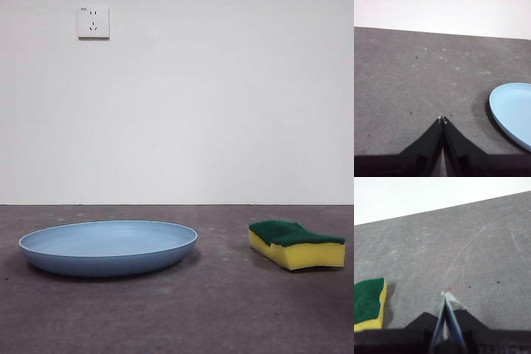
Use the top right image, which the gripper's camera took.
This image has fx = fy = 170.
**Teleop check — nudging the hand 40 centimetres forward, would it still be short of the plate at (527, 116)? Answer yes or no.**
No.

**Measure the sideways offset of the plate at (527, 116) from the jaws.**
164 millimetres to the right.

